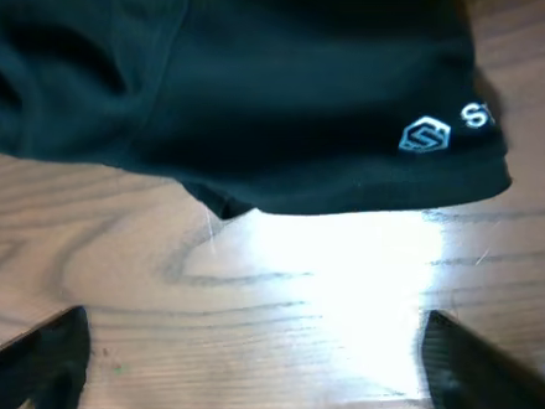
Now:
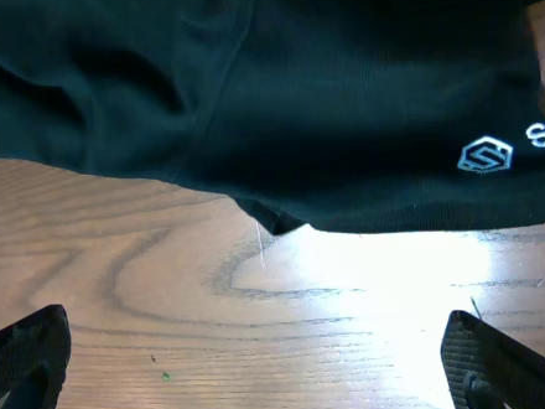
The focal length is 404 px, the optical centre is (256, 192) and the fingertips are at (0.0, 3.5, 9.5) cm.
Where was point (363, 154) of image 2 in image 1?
[309, 136]
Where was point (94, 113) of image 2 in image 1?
[31, 94]
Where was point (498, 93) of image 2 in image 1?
[436, 73]
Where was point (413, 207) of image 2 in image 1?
[357, 188]
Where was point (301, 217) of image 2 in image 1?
[249, 201]
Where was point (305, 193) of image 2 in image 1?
[251, 177]
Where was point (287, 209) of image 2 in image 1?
[234, 192]
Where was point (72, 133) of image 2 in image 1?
[8, 115]
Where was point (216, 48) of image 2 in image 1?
[156, 26]
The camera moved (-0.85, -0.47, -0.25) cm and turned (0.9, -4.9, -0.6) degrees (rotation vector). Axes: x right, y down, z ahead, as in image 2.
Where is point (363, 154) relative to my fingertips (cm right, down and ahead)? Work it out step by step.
Same point in image 1: (309, 136)
Lens distortion: small
With the camera's turn undone = (309, 136) rotated by (-0.9, 4.9, 0.6) degrees = (345, 142)
Shift in x = 345 - 363 = -18 px
Pixels from centre = 345 - 256 = 89 px
Depth = (focal length · move right - pixels from centre · move ahead) / shift = (404 · (-0.85) - 89 · (-0.25)) / (-18) = (-343.4 - (-22.25)) / (-18) = -321.15 / (-18) = 17.8 cm
Right of the camera = (x - centre x) · depth / focal length = (363 - 256) · 17.8 / 404 = 4.7 cm
Down from the camera = (y - centre y) · depth / focal length = (154 - 192) · 17.8 / 404 = -1.7 cm
Offset = (right, down, depth) - fingertips = (4.7, -1.7, 17.8) - (0.0, 3.5, 9.5) = (4.7, -5.2, 8.3) cm
Would the fingertips close on that exact spot? no
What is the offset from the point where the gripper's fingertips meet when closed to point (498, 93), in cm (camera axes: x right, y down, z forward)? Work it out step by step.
Same point in image 1: (436, 73)
Lens distortion: small
With the camera's turn undone = (436, 73) rotated by (-0.9, 4.9, 0.6) degrees = (479, 77)
Shift in x = 479 - 498 = -19 px
Pixels from centre = 479 - 256 = 223 px
Depth = (focal length · move right - pixels from centre · move ahead) / shift = (404 · (-0.85) - 223 · (-0.25)) / (-19) = (-343.4 - (-55.75)) / (-19) = -287.65 / (-19) = 15.1 cm
Right of the camera ≈ 9.2 cm
Down from the camera ≈ -3.7 cm
Offset = (right, down, depth) - fingertips = (9.2, -3.7, 15.1) - (0.0, 3.5, 9.5) = (9.2, -7.2, 5.6) cm
Would the fingertips close on that exact spot? no
